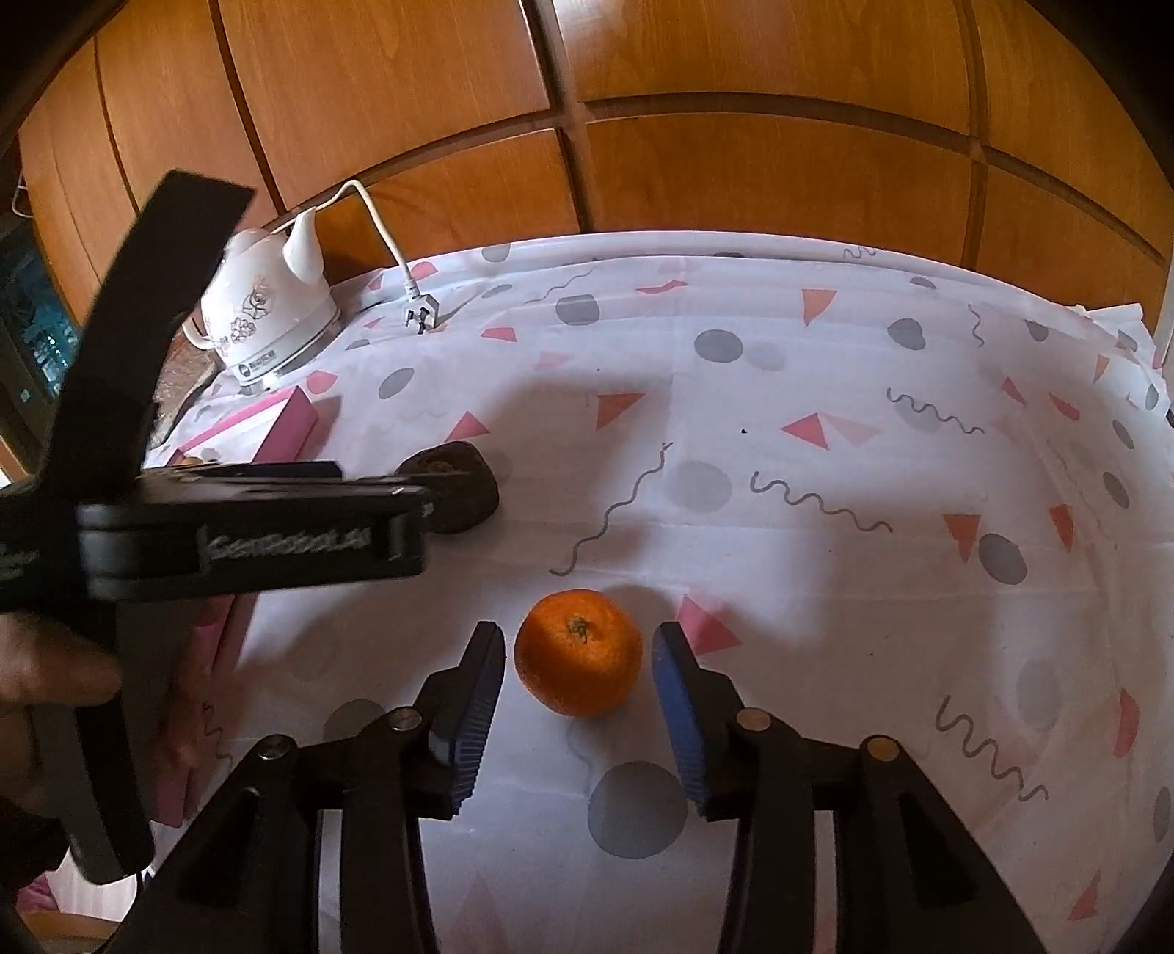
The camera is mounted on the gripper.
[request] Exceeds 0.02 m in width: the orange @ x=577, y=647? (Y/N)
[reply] Y
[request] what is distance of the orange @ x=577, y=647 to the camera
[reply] 122 mm
